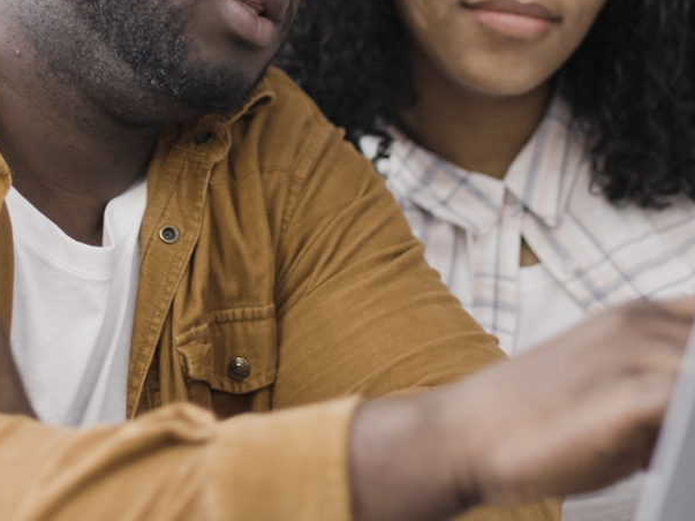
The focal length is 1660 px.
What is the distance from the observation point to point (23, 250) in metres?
1.27

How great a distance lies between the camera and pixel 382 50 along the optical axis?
1.86 m

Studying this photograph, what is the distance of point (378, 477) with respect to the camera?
2.37 feet

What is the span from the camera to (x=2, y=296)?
1235mm

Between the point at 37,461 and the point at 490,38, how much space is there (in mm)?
1096

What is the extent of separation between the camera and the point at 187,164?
134cm

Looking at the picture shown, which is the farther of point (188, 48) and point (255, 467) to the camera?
point (188, 48)

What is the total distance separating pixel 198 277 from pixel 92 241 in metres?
0.09

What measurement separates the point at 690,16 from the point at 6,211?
35.9 inches

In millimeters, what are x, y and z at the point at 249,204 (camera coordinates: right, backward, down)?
(-80, -1353, -46)

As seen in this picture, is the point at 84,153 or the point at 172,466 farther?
the point at 84,153

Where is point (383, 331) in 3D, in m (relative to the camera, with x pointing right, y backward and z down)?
(0.03, -1.28, 0.05)

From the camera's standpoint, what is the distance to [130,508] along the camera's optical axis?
0.73 metres

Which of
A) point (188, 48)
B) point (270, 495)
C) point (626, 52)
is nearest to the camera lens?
point (270, 495)

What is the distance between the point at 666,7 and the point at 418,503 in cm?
120

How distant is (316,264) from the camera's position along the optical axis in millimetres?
1346

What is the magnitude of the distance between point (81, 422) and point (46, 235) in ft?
0.49

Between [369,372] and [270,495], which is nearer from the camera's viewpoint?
[270,495]

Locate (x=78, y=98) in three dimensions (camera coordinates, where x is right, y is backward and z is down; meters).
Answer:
(-0.21, -1.29, -0.13)

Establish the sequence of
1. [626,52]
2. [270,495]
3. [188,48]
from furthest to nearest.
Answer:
[626,52] > [188,48] > [270,495]

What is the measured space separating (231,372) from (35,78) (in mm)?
281

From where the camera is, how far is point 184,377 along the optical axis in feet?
4.30

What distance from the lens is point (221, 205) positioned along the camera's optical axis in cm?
135
